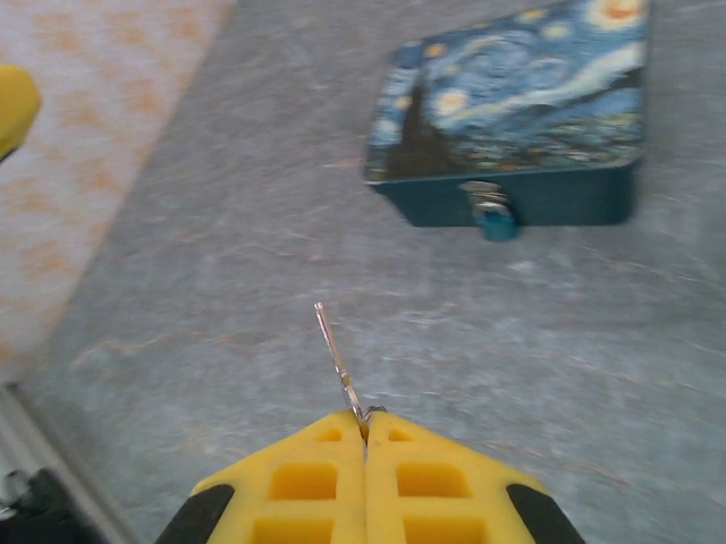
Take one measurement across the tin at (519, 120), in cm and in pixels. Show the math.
Physical size ~ 17.6 cm
Opposite edges: (372, 120), (642, 120)
Size in pixels = 642 - 372 = 270 px
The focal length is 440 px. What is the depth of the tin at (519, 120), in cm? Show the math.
Depth = focal length * physical size / size in pixels = 440 * 17.6 / 270 = 28.7 cm
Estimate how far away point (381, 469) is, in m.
0.07
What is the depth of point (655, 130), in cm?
30.1
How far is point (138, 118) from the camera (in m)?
0.69
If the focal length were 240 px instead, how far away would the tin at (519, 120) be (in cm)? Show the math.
Depth = focal length * physical size / size in pixels = 240 * 17.6 / 270 = 15.6 cm
